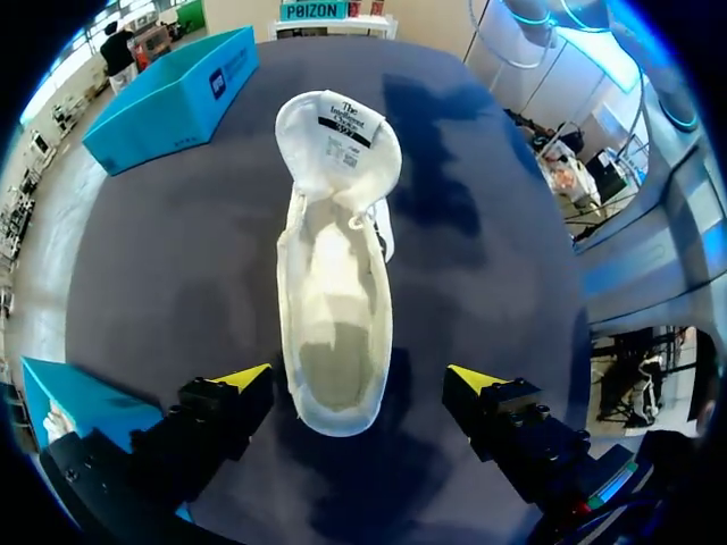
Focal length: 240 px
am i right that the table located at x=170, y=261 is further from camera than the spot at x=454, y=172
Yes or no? no
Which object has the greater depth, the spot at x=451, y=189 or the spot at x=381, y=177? Probably the spot at x=451, y=189.
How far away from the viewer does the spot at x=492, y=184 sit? 12.7 inches from the camera.
